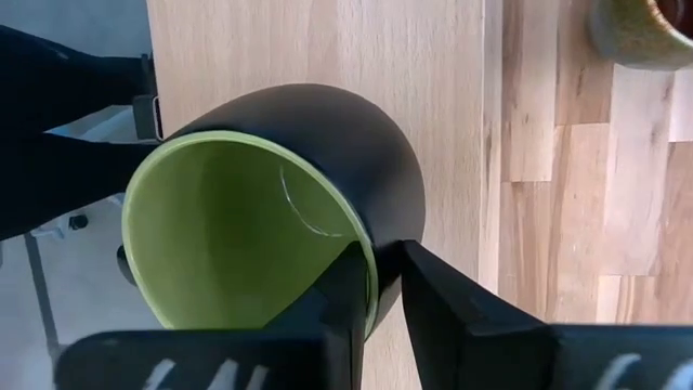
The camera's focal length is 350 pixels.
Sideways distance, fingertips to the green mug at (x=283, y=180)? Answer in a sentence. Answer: With respect to the gripper tips, the lateral displacement of the green mug at (x=283, y=180) is 1.7 inches to the left.
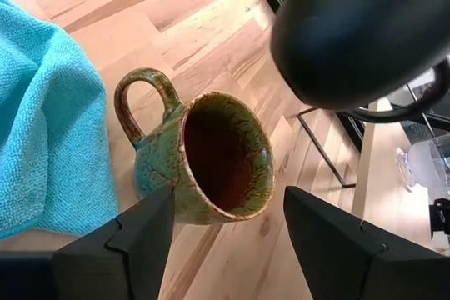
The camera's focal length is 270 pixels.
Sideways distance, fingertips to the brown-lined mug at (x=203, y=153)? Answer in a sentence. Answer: With respect to the gripper tips, the lateral displacement of the brown-lined mug at (x=203, y=153) is 0.7 inches to the left.
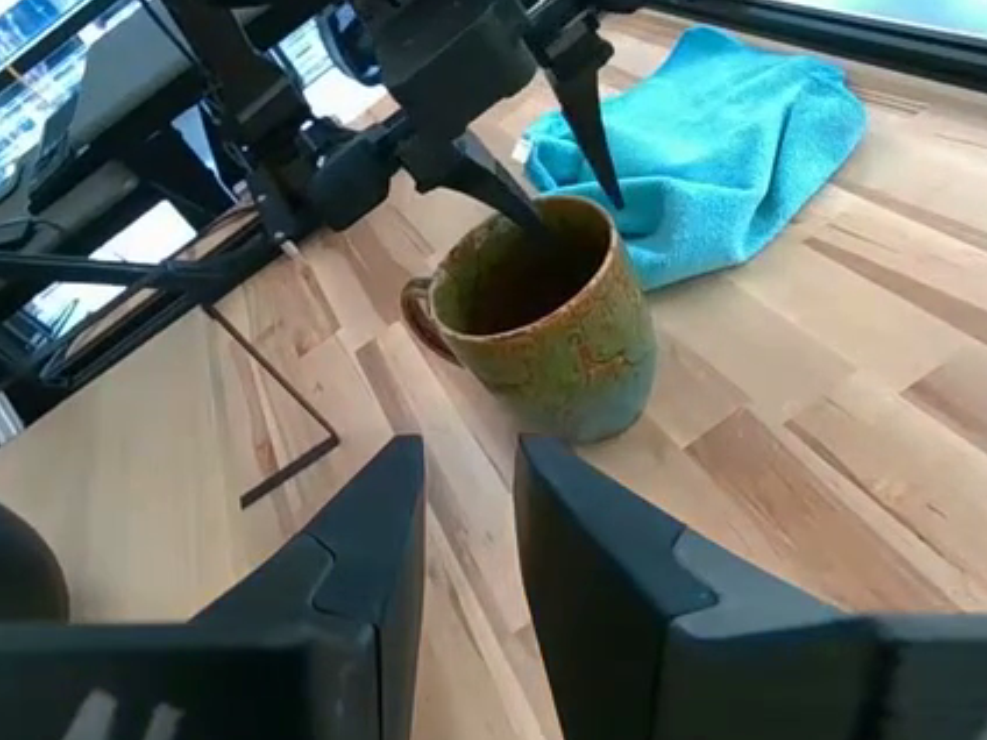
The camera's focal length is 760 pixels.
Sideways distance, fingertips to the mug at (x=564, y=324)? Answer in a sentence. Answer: With respect to the gripper tips, the lateral displacement of the mug at (x=564, y=324) is 2.4 inches to the right.
